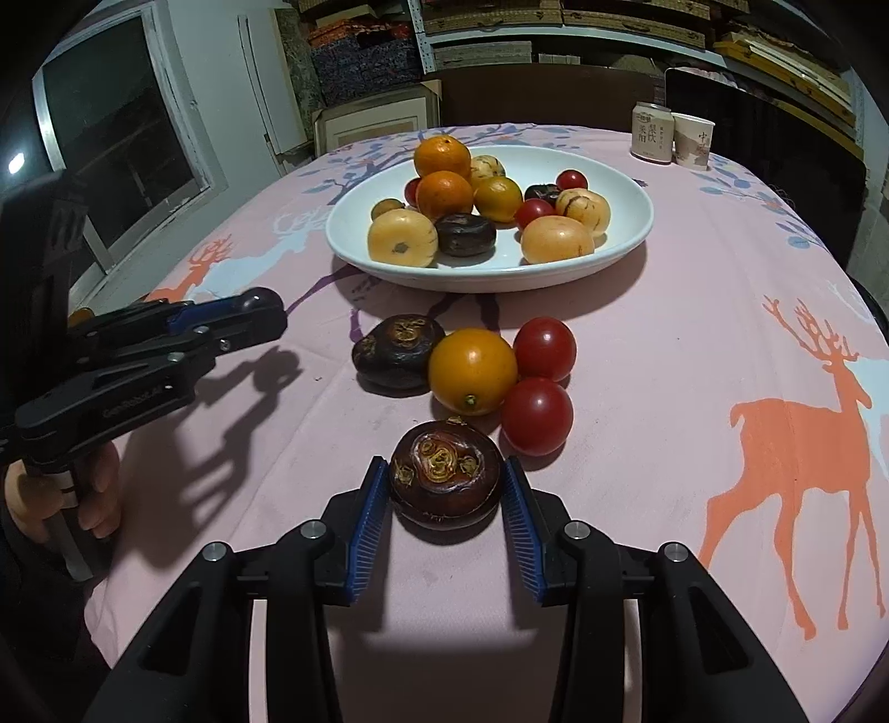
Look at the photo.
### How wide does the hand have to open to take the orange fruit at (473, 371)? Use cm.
3.4 cm

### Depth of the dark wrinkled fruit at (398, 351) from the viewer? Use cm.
15.7 cm

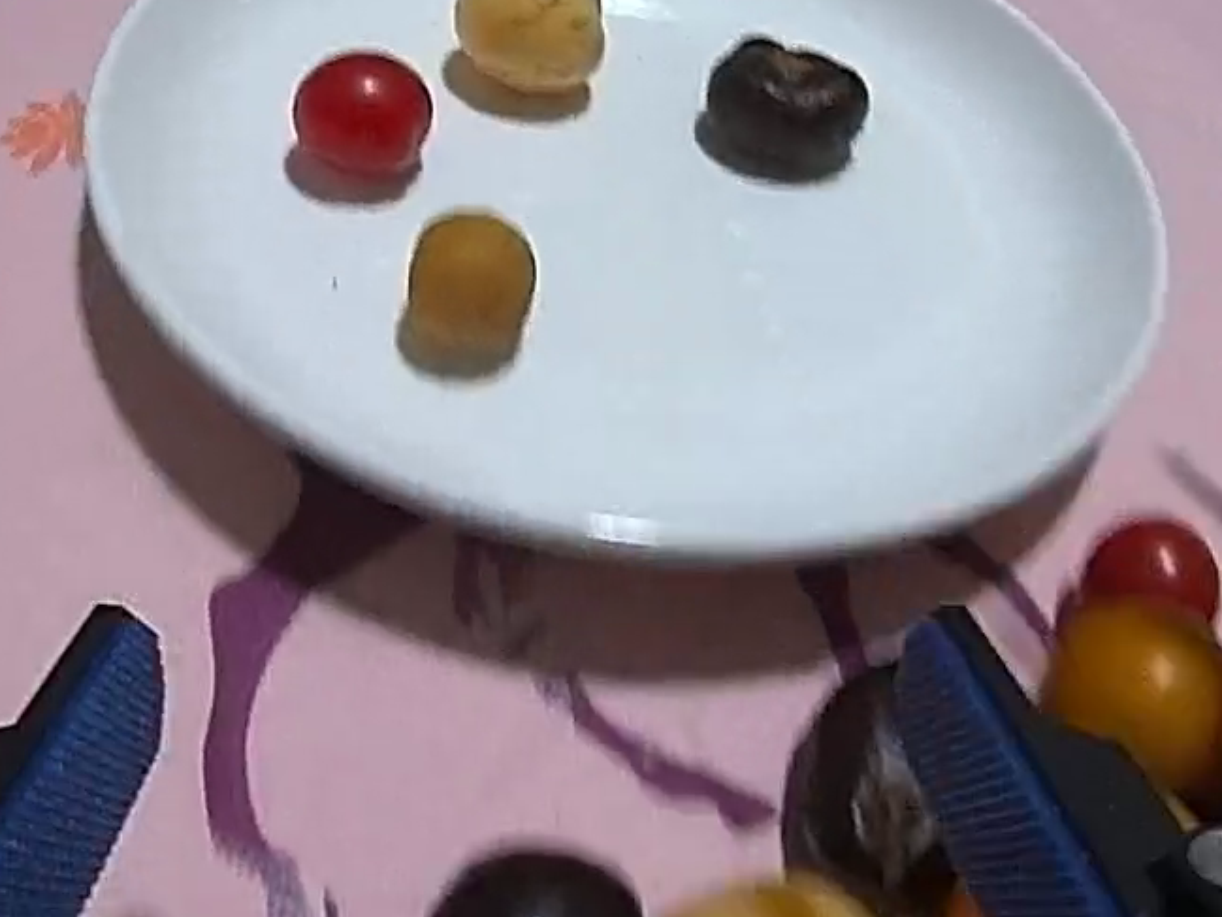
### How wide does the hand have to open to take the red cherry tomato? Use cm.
3.1 cm

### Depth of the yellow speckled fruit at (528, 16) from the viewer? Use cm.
27.7 cm

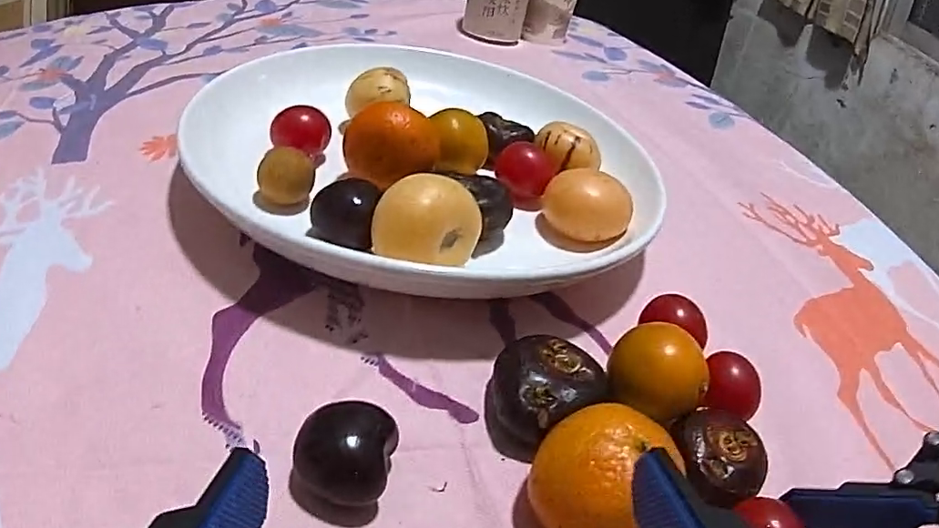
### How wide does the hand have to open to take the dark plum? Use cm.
2.8 cm

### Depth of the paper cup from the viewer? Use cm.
54.4 cm

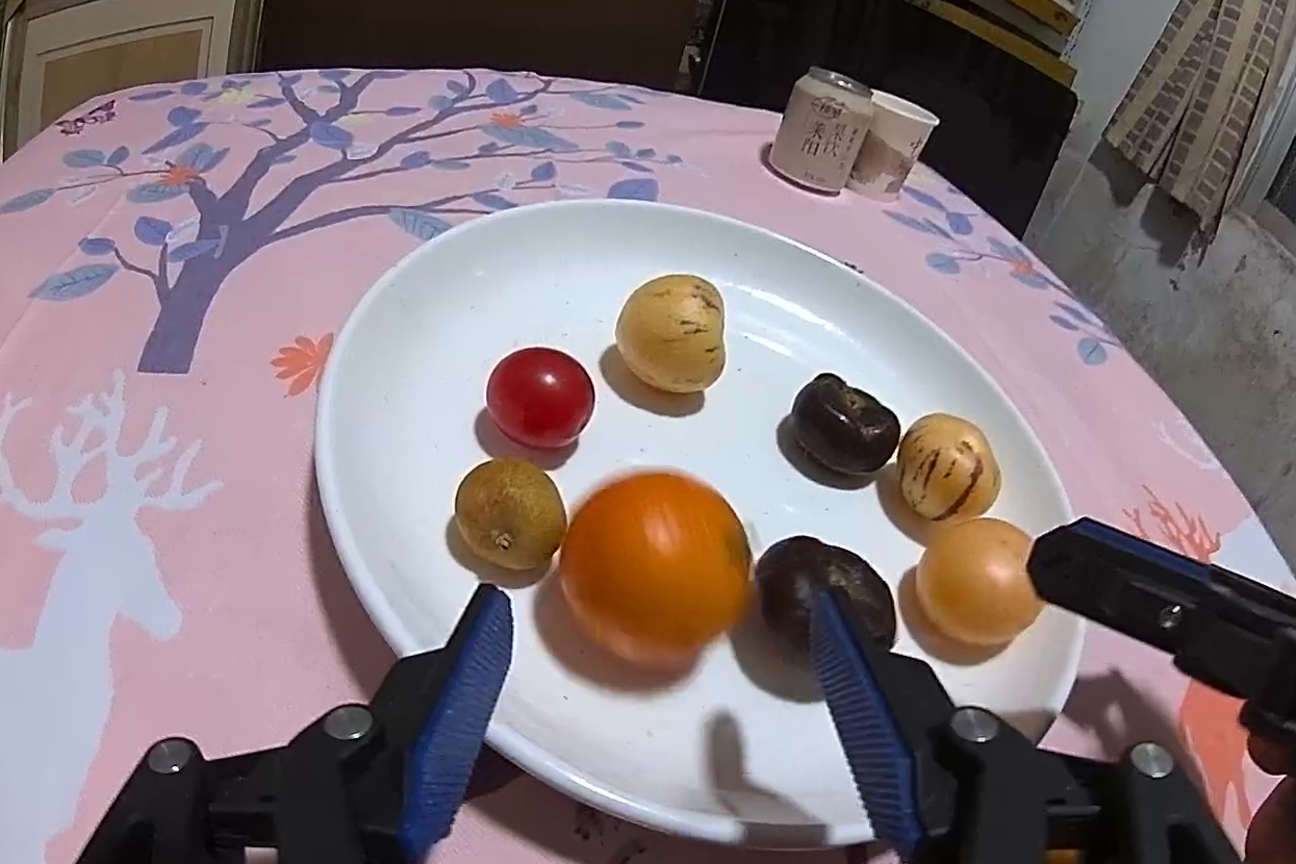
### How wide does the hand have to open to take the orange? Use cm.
4.4 cm

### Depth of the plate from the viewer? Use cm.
19.6 cm

